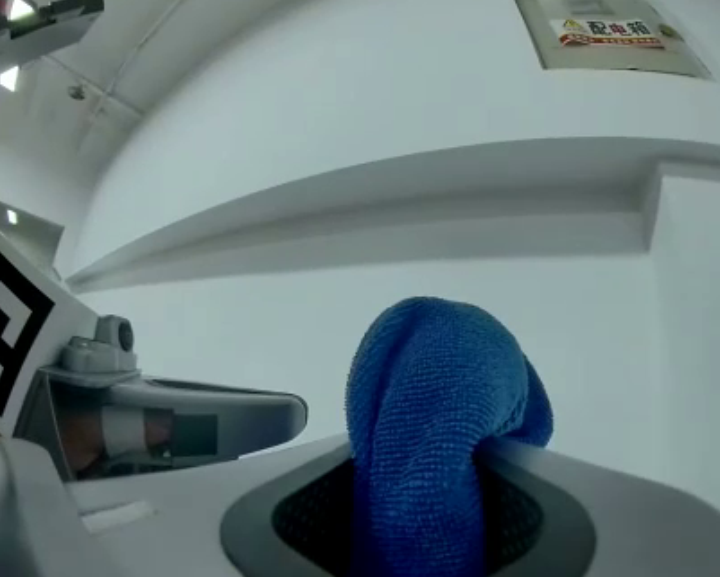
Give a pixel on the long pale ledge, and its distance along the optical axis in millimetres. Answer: (440,207), 625 mm
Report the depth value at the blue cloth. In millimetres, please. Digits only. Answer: 84
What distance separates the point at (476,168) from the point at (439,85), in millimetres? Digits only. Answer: 221
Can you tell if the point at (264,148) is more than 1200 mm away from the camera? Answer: Nope
